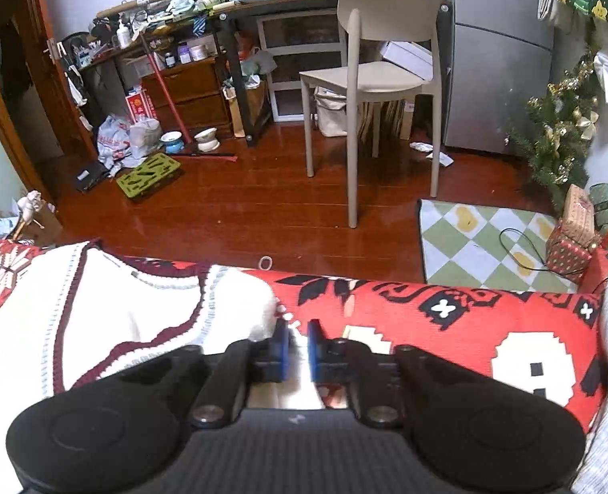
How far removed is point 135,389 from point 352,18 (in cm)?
75.7

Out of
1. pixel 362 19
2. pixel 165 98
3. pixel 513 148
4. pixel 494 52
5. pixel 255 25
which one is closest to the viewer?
pixel 362 19

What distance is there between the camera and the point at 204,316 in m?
0.18

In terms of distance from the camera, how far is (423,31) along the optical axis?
605mm

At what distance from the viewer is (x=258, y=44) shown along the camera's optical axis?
1.34m

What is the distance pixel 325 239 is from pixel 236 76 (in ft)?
2.90

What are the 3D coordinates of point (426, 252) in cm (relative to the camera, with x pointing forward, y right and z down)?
(85.3, 37.4, 1.4)

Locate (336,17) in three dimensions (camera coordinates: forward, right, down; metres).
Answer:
(1.175, 0.173, -1.169)

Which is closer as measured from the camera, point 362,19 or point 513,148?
point 362,19

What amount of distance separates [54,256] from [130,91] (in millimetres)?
1874

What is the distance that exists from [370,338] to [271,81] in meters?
1.63

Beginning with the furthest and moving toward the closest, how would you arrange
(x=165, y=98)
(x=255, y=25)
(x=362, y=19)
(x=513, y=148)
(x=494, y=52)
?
(x=165, y=98)
(x=255, y=25)
(x=513, y=148)
(x=494, y=52)
(x=362, y=19)

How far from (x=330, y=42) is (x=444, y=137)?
0.76 m

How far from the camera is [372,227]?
3.155 feet

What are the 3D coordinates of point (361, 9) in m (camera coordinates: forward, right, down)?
(0.520, 0.137, -0.556)

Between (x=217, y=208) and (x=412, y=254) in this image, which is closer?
(x=412, y=254)

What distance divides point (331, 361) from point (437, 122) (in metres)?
0.96

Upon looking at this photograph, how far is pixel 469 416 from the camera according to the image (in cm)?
5.0

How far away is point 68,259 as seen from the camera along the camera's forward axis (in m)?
0.24

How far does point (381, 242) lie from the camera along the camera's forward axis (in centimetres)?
91.7

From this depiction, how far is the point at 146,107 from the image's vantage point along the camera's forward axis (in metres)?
1.51

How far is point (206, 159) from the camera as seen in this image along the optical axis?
1.43m
